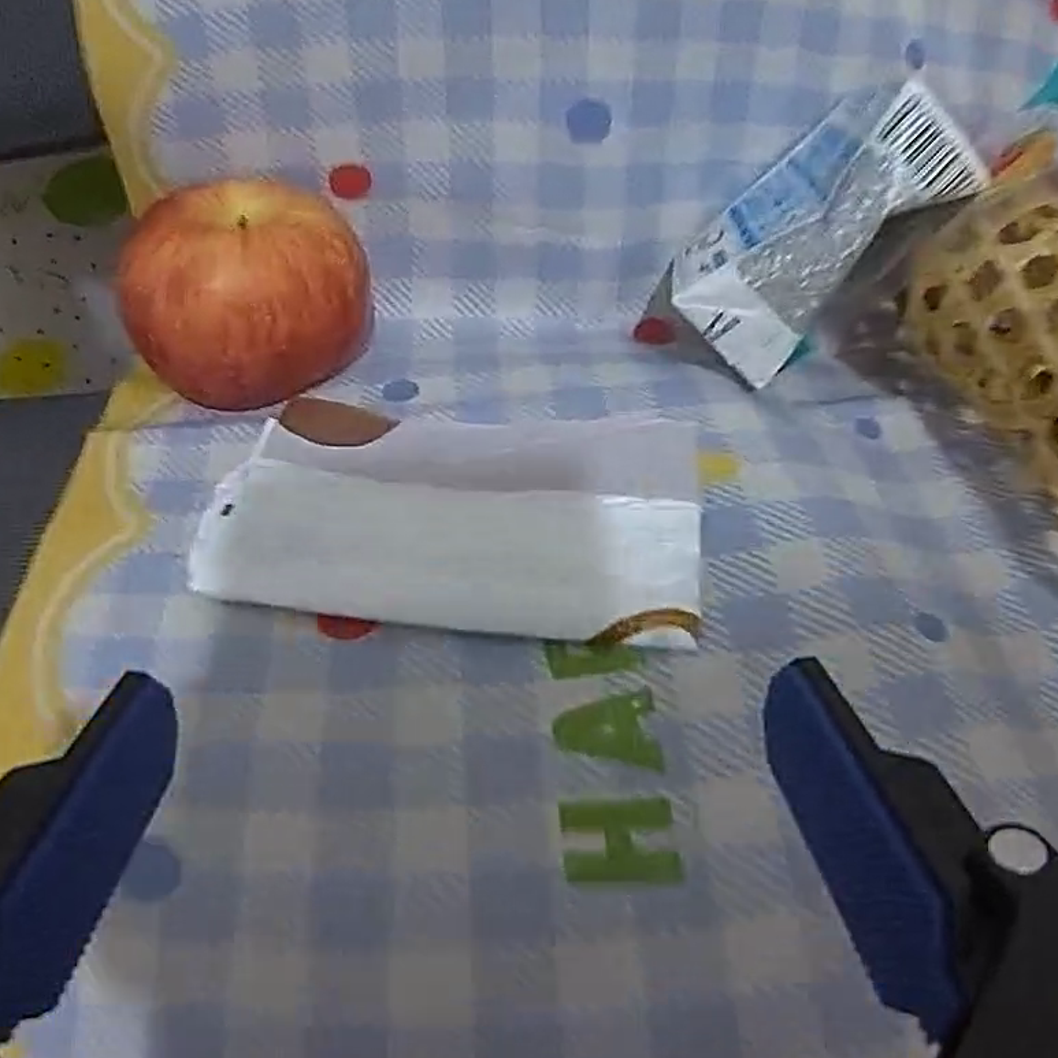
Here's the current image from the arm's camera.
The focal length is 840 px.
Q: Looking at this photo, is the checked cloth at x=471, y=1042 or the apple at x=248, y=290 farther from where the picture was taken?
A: apple
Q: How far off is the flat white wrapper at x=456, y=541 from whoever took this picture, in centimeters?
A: 21.3
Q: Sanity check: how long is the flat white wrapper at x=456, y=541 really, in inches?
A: 5.1
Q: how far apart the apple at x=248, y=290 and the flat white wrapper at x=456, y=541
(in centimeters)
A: 9.5
